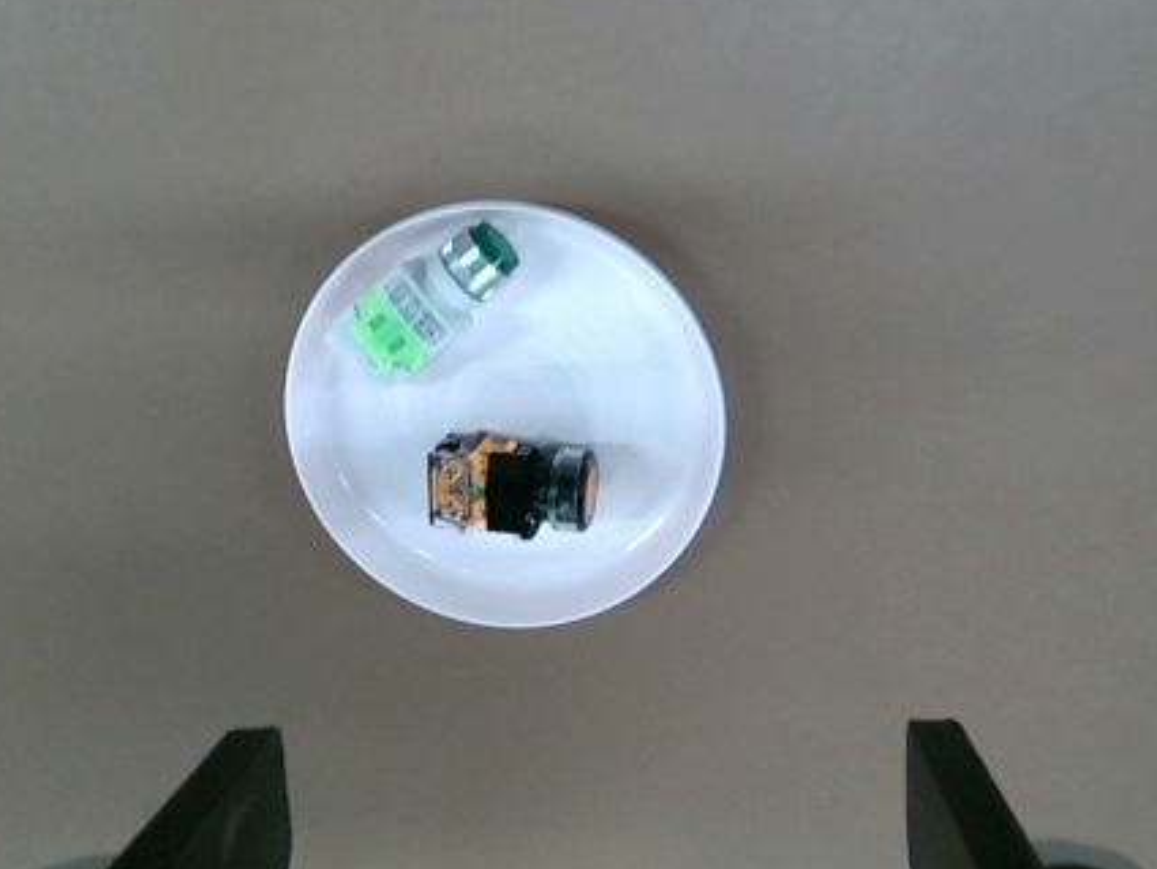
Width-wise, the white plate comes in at 18.4 cm.
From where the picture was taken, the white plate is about 44.2 cm away.
